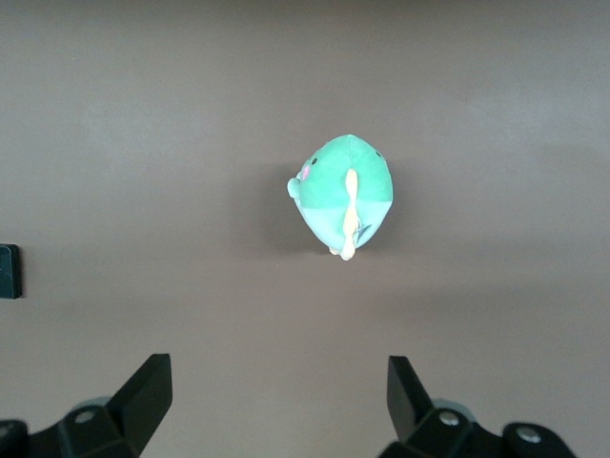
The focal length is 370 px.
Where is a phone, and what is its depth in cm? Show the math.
Pixel: (9, 271)
Edges: (11, 244), (11, 298)
Size in pixels = 298 - 244 = 54 px
True size ≈ 8.2 cm
Distance from the camera = focal length * true size / size in pixels = 370 * 8.2 / 54 = 56.2 cm
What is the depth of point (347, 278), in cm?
57.2
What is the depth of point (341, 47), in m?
0.522
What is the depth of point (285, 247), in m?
0.566
